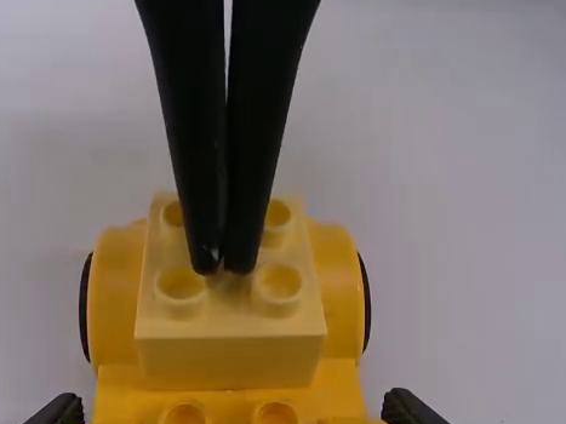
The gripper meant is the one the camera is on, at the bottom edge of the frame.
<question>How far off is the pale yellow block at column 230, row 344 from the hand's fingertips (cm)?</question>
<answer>2.5 cm</answer>
